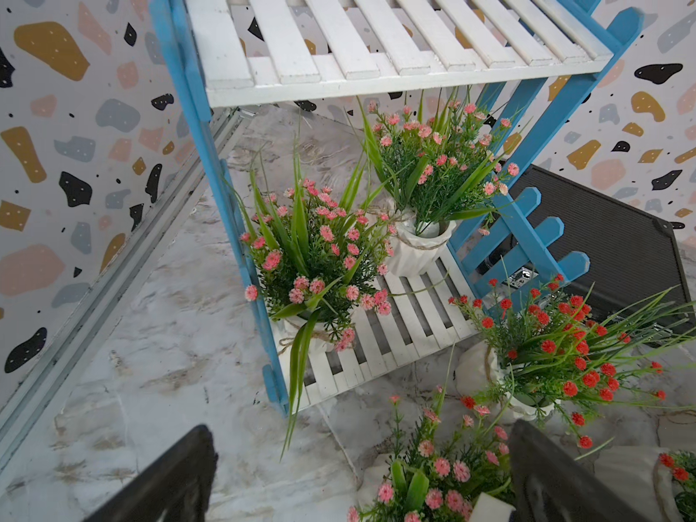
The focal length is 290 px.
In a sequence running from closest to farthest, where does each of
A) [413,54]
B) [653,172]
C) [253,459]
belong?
[413,54]
[253,459]
[653,172]

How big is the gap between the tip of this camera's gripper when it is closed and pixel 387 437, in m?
0.259

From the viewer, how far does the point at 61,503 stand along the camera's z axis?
260 mm

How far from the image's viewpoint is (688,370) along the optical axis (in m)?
0.410

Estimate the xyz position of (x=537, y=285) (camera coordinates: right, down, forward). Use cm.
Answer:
(19.5, 2.4, 28.9)

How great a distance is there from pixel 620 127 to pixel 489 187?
38.6cm

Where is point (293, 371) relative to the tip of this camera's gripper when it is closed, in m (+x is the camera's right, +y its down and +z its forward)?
(-0.045, 0.024, 0.126)

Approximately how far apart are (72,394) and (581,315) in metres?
0.482

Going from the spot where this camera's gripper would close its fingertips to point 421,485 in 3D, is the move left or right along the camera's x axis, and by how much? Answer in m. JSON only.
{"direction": "right", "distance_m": 0.047}

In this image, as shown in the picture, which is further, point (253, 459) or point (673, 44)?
point (673, 44)

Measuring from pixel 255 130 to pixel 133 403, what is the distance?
39.8 cm

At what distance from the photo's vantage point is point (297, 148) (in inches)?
19.47

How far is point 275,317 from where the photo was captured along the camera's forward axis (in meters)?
0.216

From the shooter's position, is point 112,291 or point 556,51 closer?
point 556,51

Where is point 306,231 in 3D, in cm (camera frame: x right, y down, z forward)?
(-3.2, -2.1, 23.4)

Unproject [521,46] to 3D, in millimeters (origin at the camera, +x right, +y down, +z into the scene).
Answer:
(109, -126, 182)

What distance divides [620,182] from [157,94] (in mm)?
753

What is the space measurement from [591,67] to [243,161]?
0.429 meters

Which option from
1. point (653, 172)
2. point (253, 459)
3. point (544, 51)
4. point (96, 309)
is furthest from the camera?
point (653, 172)

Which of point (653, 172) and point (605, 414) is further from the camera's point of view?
point (653, 172)

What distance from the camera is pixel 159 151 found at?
1.452 feet

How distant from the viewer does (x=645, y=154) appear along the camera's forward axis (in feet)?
1.502

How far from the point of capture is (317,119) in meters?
0.539

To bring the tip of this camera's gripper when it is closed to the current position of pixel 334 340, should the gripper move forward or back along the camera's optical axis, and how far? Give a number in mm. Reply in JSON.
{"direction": "forward", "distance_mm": 143}

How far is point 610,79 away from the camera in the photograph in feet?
1.309

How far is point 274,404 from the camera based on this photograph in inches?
12.37

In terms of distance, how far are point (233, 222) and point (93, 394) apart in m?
0.249
